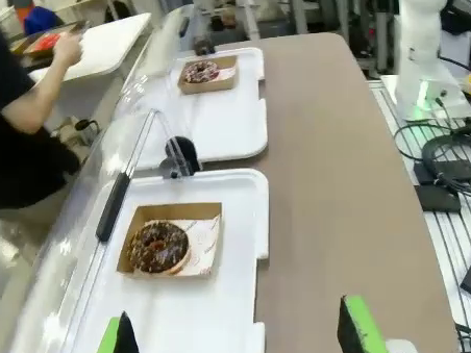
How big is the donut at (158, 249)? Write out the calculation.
Actual span ≈ 8.8 cm
Opposite edges: (129, 245), (189, 249)
Apparent span = √((189 - 129)² + (249 - 245)²) = 60 px
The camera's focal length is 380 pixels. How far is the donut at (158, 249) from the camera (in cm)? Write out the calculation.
Distance = focal length · actual span / apparent span = 380 · 8.8 / 60 = 55.7 cm
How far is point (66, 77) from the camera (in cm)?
122.9
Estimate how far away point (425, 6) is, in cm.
68.6
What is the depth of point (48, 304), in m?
0.33
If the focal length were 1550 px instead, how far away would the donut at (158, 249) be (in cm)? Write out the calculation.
Distance = focal length · actual span / apparent span = 1550 · 8.8 / 60 = 227.3 cm
